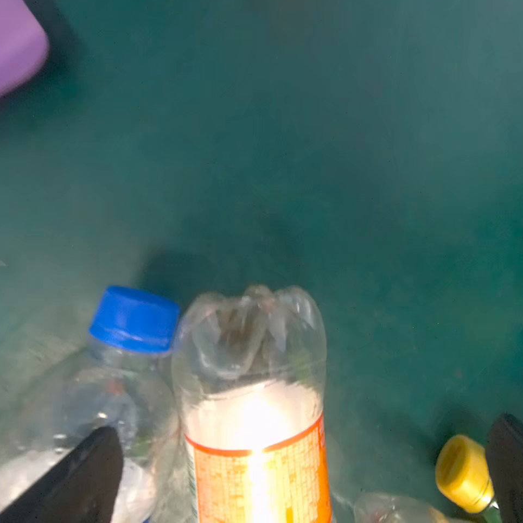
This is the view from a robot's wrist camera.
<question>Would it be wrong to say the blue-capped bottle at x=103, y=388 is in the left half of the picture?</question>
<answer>no</answer>
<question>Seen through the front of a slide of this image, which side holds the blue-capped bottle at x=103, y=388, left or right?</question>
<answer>left</answer>
